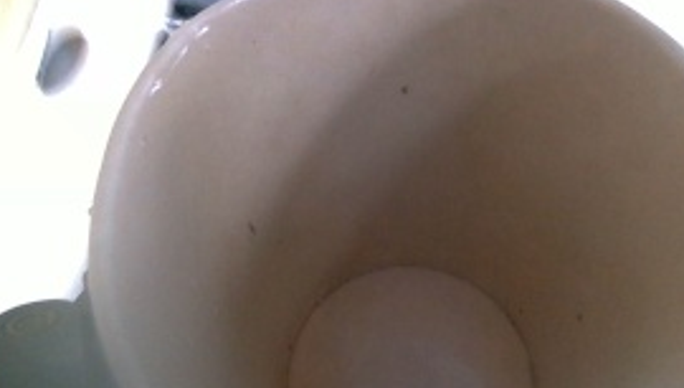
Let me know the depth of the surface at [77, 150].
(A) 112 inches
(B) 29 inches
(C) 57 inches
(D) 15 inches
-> D
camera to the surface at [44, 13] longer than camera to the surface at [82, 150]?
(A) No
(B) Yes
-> A
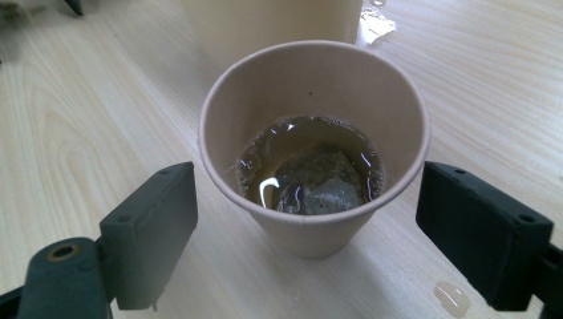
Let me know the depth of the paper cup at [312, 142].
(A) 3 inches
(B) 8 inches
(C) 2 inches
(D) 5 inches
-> D
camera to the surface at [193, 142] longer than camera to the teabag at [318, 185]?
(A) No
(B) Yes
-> B
